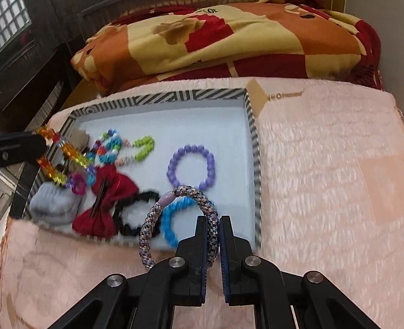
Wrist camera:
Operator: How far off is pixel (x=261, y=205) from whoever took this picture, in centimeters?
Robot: Around 17.1 cm
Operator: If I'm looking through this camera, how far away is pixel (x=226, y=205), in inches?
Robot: Around 8.4 in
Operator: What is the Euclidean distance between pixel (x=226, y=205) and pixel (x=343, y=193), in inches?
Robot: Around 5.9 in
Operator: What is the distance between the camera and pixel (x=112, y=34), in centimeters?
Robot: Around 35.0 cm
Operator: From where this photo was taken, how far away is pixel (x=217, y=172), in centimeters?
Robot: Around 23.9 cm
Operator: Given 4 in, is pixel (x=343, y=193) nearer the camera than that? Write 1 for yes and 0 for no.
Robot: 0
